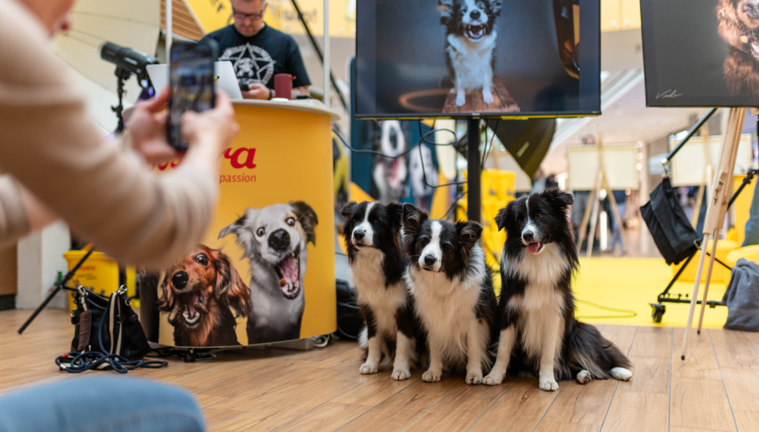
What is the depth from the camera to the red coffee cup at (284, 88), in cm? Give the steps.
Opposite edges: (283, 73), (283, 98)
Actual span parallel to the image plane ~ 13.8 cm
Span in pixels = 98 - 73 = 25 px
Focal length ~ 550 px
Distance from the camera = focal length * actual span / span in pixels = 550 * 13.8 / 25 = 303.6 cm
